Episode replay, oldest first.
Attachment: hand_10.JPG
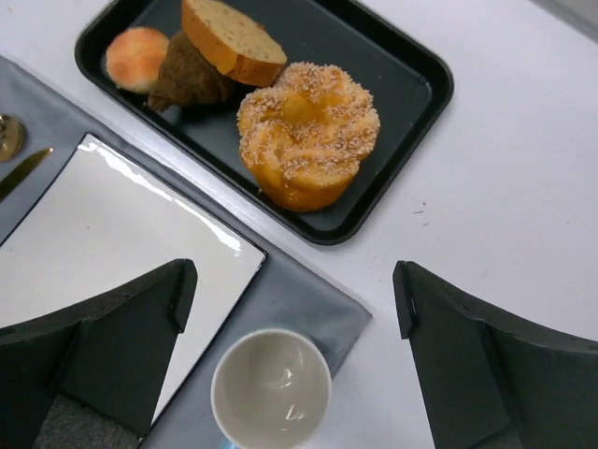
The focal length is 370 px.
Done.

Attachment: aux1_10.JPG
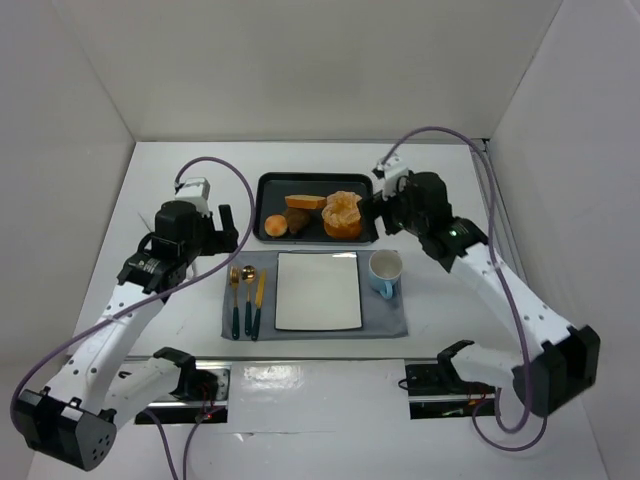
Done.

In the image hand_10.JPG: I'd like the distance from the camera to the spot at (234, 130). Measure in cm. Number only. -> 38.1
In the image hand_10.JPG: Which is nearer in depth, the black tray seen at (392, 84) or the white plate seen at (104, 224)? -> white plate
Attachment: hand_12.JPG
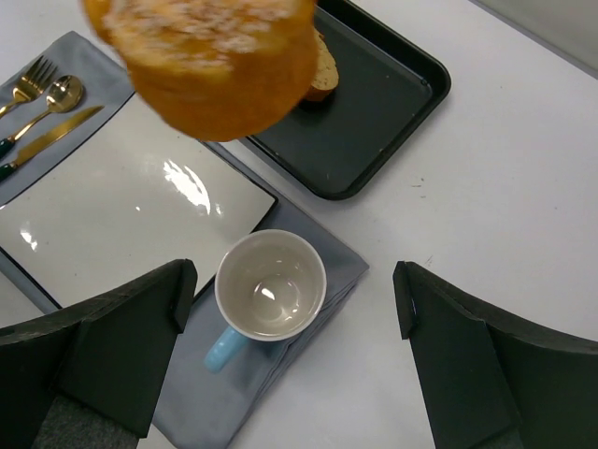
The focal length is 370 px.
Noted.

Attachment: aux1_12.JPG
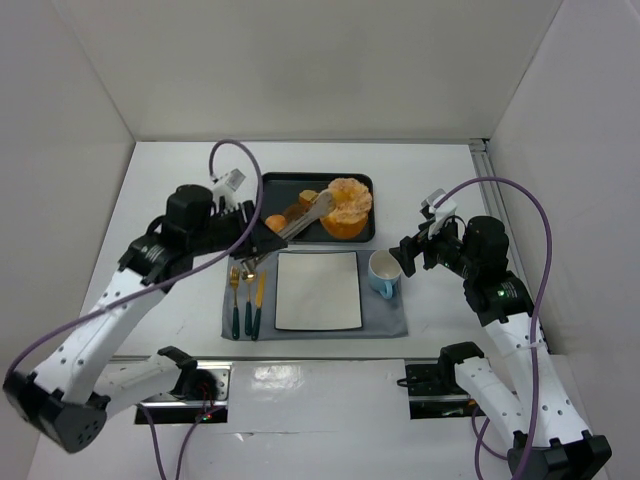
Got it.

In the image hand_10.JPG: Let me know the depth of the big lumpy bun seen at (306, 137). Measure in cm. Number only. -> 31.6
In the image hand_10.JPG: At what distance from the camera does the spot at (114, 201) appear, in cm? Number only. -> 35.1
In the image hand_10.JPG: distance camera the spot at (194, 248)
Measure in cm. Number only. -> 34.8
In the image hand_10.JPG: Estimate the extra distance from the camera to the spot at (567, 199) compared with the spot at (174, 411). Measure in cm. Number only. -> 6.6
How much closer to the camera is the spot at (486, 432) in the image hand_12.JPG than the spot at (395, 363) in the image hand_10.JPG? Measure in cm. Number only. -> 27.9
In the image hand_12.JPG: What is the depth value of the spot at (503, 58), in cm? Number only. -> 49.1
